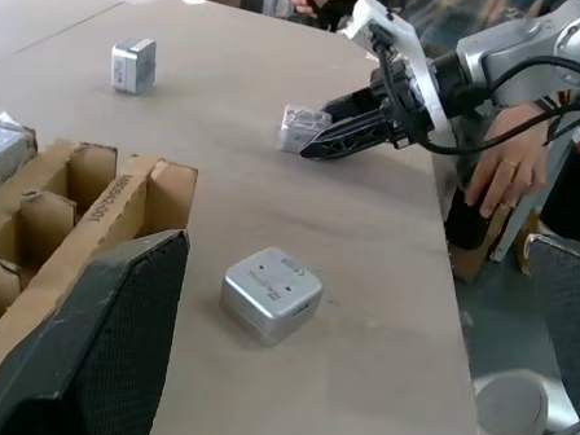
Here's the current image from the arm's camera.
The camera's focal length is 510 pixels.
* **the point at (286, 237) depth:** 0.325 m
* **real distance the point at (571, 312) to the point at (553, 281):** 0.007 m
* **the point at (291, 325) to the point at (277, 22) straight line:** 0.547 m
